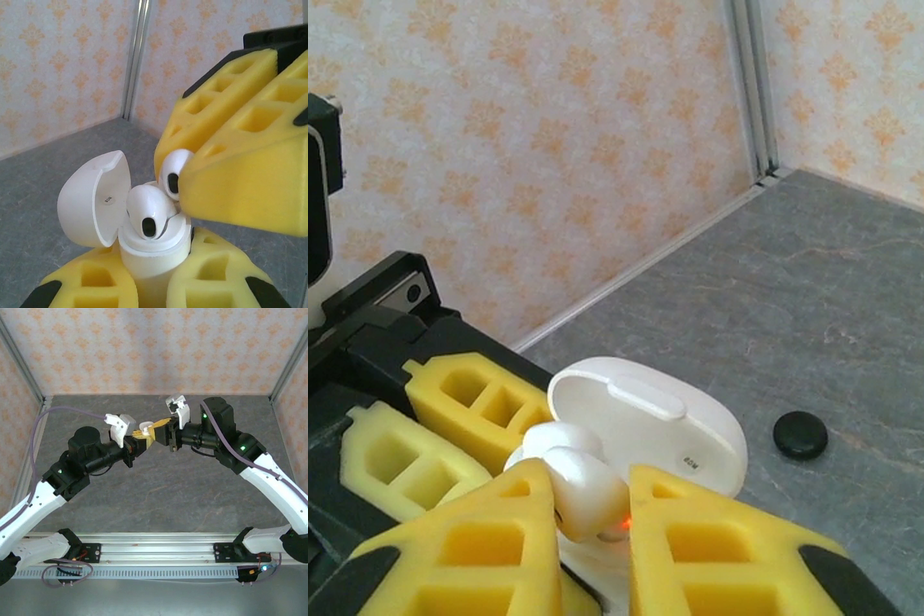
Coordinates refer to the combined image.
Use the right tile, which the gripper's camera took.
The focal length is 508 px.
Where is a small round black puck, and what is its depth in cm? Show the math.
Location: (802, 437)
Opposite edges: (790, 457), (811, 414)
Size in the image = √((811 - 790)² + (457 - 414)²) = 48 px
True size ≈ 4.7 cm
Depth = focal length · true size / size in the image = 508 · 4.7 / 48 = 49.7 cm
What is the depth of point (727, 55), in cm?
75.5
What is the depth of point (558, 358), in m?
0.694
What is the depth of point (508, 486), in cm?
8.1
